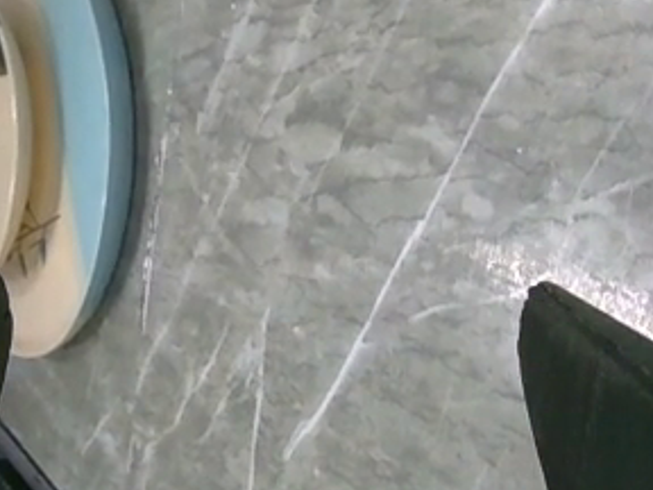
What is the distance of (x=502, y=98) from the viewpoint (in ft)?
0.72

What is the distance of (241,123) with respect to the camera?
0.30 m

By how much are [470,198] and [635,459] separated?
0.13 meters

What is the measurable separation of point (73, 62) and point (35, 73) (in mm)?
31

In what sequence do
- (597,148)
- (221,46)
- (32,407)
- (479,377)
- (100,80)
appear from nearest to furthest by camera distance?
(597,148) → (479,377) → (221,46) → (100,80) → (32,407)

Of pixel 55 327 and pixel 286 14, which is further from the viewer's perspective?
pixel 55 327

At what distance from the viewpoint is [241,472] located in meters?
0.31

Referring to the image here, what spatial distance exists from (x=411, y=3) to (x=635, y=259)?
0.304ft

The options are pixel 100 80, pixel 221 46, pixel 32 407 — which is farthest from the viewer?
pixel 32 407

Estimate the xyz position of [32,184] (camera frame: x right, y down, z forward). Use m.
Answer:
(-0.134, -0.027, 0.400)

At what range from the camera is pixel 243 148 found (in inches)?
11.87

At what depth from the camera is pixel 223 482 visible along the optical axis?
1.061 ft

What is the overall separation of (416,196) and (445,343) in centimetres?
4.0

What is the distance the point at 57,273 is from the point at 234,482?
14.1cm

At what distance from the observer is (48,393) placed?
43.6cm

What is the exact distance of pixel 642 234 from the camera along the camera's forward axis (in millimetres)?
194

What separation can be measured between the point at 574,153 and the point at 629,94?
18mm

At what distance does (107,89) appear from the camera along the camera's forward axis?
341 millimetres

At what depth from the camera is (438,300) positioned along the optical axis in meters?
0.24

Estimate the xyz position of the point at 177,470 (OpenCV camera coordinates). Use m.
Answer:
(-0.058, 0.087, 0.347)

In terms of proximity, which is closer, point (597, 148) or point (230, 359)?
point (597, 148)

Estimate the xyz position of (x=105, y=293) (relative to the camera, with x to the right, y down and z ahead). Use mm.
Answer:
(-95, 21, 383)

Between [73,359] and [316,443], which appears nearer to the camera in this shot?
[316,443]
